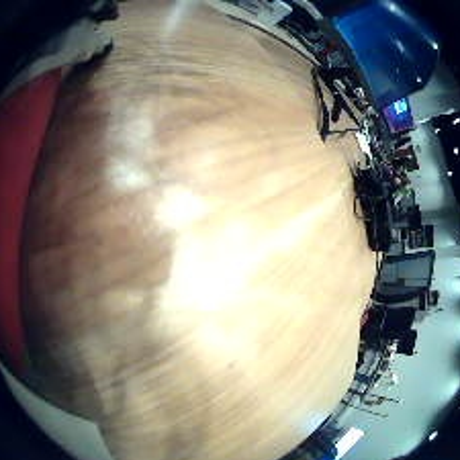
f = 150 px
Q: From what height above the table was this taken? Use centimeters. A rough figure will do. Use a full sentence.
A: The camera is 5 centimeters above the table.
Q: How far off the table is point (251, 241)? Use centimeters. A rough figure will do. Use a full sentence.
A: Relative to the table, the height of point (251, 241) is 0 centimeters.
